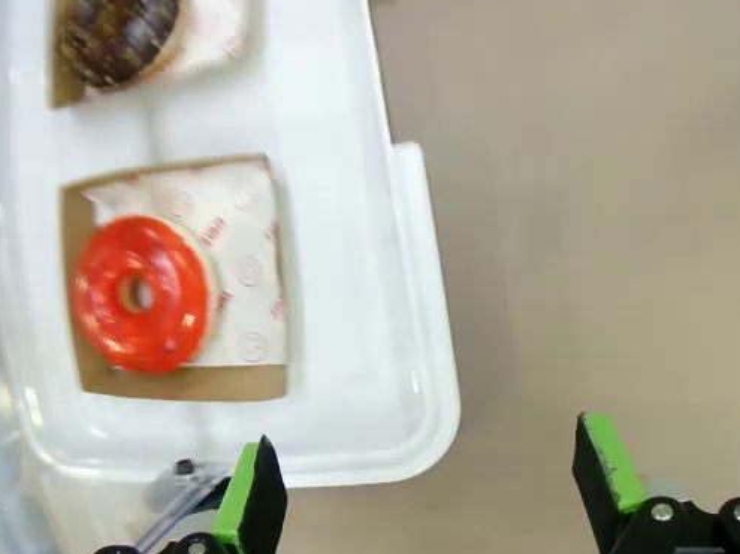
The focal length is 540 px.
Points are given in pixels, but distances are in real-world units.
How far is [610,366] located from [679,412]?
0.06 m

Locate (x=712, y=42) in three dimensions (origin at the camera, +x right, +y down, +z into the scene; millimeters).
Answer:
(222, -153, 280)

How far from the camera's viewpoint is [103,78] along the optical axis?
0.872ft

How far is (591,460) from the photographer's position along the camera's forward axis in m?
0.12

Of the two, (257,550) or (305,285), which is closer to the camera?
(257,550)

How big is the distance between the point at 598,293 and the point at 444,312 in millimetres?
92

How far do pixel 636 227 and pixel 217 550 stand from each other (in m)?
0.28

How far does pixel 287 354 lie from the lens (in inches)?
11.20

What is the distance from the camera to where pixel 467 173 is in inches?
11.30

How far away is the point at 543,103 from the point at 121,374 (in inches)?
11.00

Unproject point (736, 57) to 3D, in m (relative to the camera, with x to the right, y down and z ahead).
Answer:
(0.240, -0.145, 0.279)

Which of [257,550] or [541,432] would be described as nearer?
[257,550]

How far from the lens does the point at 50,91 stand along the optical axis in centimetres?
26.9

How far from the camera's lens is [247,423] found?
0.935 feet

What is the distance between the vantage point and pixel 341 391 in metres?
0.28

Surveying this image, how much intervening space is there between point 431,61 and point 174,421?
247mm

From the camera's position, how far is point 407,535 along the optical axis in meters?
0.30

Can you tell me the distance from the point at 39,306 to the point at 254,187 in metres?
0.15

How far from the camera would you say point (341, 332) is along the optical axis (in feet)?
0.93

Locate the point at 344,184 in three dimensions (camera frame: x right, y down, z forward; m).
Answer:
(-0.013, -0.048, 0.281)

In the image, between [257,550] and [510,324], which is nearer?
[257,550]
